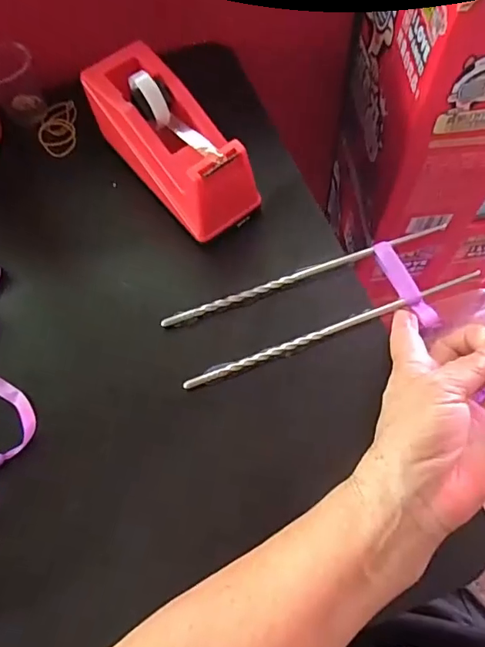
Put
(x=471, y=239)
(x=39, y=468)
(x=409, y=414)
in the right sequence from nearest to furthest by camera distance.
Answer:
1. (x=409, y=414)
2. (x=39, y=468)
3. (x=471, y=239)

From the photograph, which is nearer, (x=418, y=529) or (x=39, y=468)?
(x=418, y=529)

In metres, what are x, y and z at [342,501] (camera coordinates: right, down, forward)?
(0.053, 0.093, 0.257)

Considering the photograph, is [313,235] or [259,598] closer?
[259,598]

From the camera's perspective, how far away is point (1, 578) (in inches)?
11.58

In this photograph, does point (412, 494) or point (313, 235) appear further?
point (313, 235)

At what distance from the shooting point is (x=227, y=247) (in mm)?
395

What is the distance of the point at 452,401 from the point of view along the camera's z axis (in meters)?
0.258

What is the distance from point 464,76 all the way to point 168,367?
0.990 feet

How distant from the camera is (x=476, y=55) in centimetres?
34.3

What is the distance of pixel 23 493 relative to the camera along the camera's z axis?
0.316m

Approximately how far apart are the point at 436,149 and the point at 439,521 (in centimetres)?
32.0

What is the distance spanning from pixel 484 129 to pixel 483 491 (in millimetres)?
304

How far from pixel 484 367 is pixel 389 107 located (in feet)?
0.960

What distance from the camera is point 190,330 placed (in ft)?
1.160

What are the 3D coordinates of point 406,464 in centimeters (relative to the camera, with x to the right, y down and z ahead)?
(8.3, 7.1, 24.8)

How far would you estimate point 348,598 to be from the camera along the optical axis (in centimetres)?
24.1

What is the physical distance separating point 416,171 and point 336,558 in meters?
0.346

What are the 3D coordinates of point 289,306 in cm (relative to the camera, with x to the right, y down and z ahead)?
(3.4, -1.2, 35.6)

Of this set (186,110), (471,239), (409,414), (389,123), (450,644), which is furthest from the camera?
(471,239)

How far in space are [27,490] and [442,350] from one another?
0.934 ft

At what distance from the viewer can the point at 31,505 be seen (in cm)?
31.2

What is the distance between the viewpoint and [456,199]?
0.498 metres
